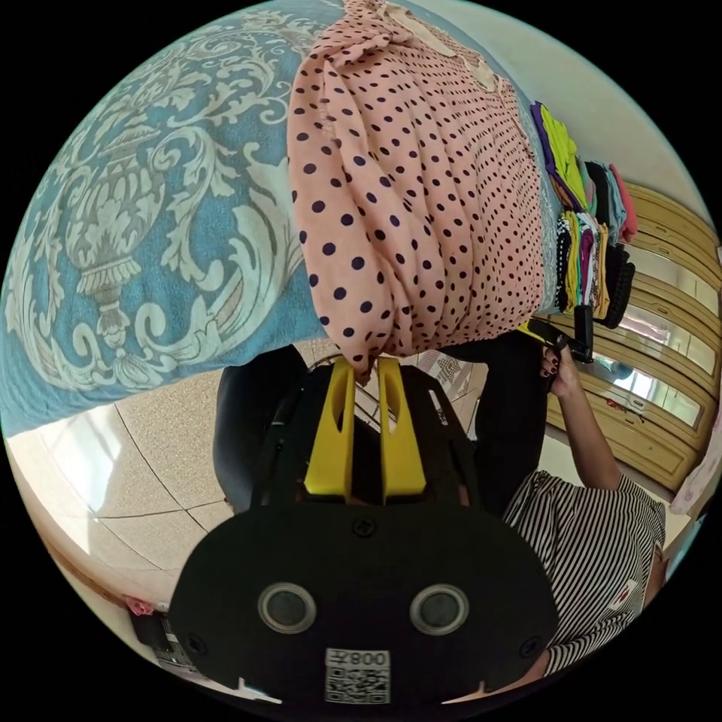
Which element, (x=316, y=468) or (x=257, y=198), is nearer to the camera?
(x=316, y=468)

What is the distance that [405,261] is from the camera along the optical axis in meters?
0.130

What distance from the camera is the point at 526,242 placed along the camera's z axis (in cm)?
28.4

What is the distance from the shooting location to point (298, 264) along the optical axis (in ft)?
0.374

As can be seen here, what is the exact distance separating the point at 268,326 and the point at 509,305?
34.0 centimetres

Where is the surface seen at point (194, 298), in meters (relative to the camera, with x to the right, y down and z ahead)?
(-0.091, -0.037, 0.089)

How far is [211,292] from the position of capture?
0.093 m

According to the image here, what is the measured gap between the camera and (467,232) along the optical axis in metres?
0.160

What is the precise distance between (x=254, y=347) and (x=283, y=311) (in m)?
0.031

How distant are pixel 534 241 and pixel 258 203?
1.652 feet

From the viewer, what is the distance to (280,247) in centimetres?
10.5

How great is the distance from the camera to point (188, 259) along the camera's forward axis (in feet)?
0.262

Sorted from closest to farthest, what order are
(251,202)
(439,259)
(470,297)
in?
(251,202) < (439,259) < (470,297)

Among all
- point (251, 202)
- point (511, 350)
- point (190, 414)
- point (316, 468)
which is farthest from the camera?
point (190, 414)

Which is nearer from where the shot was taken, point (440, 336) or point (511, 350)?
point (440, 336)

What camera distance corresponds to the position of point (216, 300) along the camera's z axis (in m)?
0.096

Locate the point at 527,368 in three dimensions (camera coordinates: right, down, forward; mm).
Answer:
(415, 2, 437)

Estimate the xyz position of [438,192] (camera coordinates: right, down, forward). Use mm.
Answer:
(70, -160, 147)

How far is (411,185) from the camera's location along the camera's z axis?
0.406 feet

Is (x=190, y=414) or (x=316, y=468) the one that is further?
(x=190, y=414)

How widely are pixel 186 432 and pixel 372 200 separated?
877 millimetres

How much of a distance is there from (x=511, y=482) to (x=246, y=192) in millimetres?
638

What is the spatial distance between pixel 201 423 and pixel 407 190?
2.807 ft
